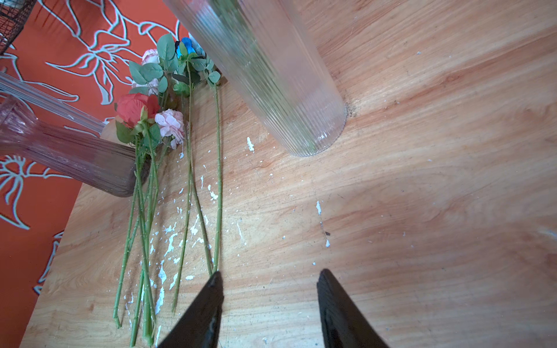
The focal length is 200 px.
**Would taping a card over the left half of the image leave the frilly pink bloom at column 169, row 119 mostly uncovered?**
no

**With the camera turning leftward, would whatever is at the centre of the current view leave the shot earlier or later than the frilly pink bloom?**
earlier

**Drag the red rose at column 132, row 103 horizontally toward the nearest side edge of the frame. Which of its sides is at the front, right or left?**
left

